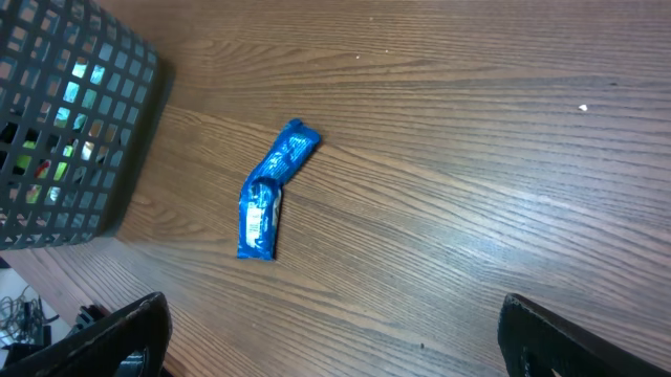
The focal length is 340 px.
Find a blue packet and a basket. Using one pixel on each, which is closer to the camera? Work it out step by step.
Blue packet: at (297, 140), depth ~ 41.5 cm
Basket: at (85, 74), depth ~ 46.3 cm
Comparison: 41.5 < 46.3
Answer: blue packet
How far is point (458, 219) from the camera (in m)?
0.339
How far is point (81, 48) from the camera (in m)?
0.452
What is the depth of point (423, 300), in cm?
34.0
